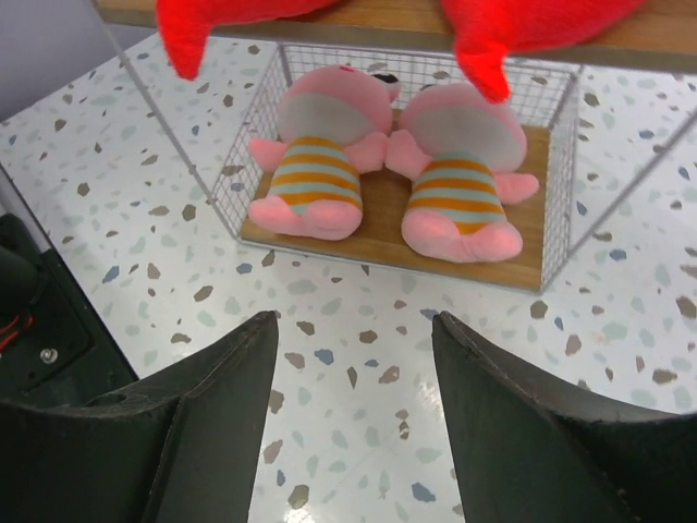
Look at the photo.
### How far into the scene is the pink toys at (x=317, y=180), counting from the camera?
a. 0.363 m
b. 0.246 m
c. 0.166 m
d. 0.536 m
a.

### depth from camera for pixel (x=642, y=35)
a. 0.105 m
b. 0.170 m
b.

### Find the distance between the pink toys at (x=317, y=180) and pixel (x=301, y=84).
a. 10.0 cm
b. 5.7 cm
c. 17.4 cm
a.

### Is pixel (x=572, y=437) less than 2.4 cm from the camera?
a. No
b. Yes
a.

